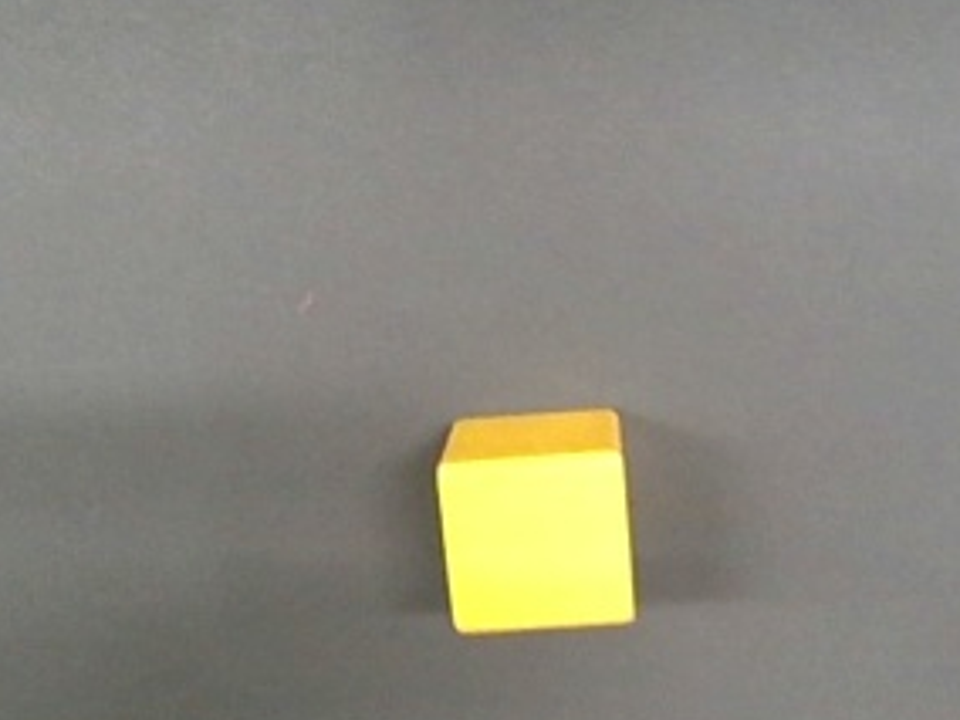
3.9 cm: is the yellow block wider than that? yes
